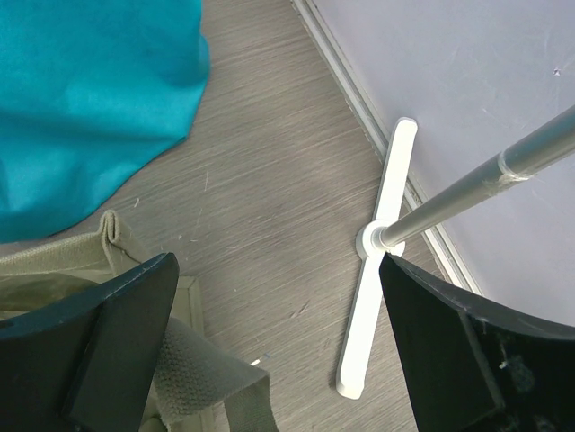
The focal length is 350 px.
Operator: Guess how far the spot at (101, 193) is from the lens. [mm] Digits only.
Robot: 434
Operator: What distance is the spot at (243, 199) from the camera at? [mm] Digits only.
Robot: 465
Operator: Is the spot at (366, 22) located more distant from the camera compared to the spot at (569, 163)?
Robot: yes
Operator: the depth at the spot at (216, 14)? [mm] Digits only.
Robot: 541
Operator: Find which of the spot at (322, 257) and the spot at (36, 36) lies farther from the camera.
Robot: spot at (322, 257)
